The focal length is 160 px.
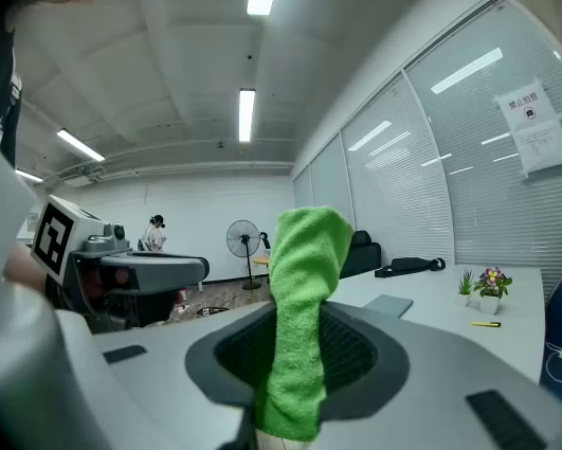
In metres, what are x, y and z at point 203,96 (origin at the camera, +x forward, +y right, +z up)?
(2.317, -1.456, 2.289)

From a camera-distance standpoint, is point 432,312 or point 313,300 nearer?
point 313,300

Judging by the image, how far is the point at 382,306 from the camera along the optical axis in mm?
505

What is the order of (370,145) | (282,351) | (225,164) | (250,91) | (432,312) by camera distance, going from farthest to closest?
(225,164) → (250,91) → (370,145) → (432,312) → (282,351)

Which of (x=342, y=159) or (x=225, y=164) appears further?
(x=225, y=164)

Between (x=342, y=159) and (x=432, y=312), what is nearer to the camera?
(x=432, y=312)

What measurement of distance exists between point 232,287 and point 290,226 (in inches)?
142.15

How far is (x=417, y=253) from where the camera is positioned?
1.002 meters

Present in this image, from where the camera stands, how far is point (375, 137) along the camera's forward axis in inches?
51.55

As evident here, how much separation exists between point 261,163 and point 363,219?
2772 millimetres

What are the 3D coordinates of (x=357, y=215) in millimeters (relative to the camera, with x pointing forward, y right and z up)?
(1737, 891, 112)

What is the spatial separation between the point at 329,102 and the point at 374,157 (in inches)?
50.96

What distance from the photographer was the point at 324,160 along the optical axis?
2370 millimetres

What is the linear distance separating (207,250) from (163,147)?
9.120 ft

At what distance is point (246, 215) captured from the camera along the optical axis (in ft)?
12.643

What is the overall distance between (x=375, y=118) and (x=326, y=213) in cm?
181.1

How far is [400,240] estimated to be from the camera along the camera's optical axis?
1168mm

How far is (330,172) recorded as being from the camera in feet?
7.263

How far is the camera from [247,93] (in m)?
1.679

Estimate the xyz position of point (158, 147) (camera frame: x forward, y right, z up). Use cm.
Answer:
(325.9, -306.8, 186.7)

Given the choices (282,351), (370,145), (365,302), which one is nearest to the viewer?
(282,351)

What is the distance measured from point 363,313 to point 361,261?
1.575 m

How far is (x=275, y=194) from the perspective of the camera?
4.009 meters
